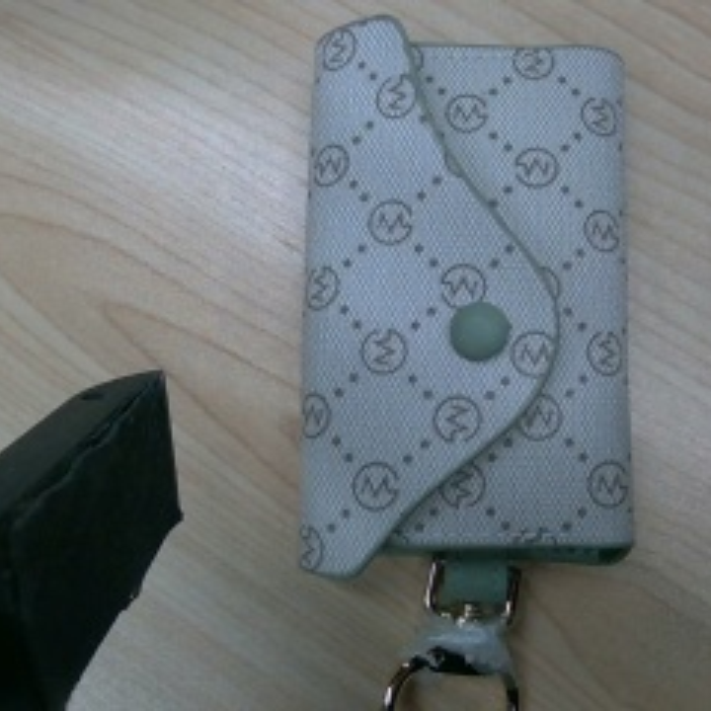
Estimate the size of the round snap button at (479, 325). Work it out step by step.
Physical size ≈ 1.0 cm
Opposite edges: (479, 303), (479, 359)
Size in the image = 359 - 303 = 56 px
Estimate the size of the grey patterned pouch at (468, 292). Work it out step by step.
Physical size ≈ 9.8 cm
Opposite edges: (468, 48), (468, 549)
Size in the image = 549 - 48 = 501 px
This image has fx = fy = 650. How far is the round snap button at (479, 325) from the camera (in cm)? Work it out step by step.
Distance from the camera = focal length × physical size / size in the image = 650 × 1.0 / 56 = 11.6 cm
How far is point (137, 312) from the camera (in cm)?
14.3
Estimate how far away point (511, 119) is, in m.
0.127
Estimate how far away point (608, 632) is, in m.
0.132
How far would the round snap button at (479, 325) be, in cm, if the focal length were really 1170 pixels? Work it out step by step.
Distance from the camera = focal length × physical size / size in the image = 1170 × 1.0 / 56 = 20.9 cm
